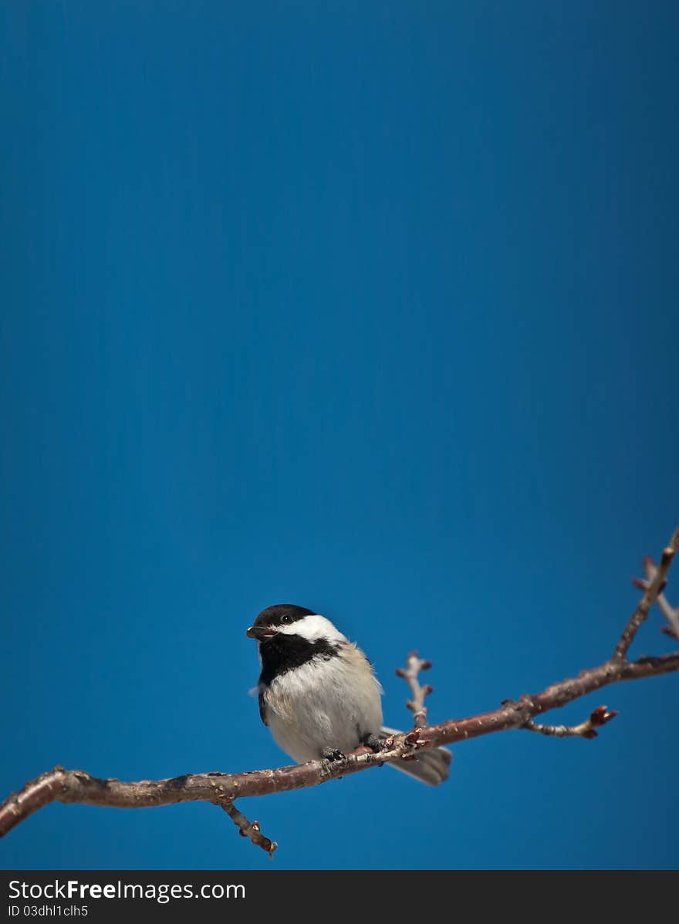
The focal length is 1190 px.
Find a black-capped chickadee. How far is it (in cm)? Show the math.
Position in the image: (324, 692)
Endpoints: (254, 622), (430, 784)
Apparent span = sqrt((430 - 254)^2 + (784 - 622)^2) = 239 px
Actual span: about 12.0 cm
Distance from the camera = focal length * actual span / apparent span = 1190 * 12.0 / 239 = 59.7 cm
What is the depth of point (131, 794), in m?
0.414
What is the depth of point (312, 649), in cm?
60.2
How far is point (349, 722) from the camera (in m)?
0.589
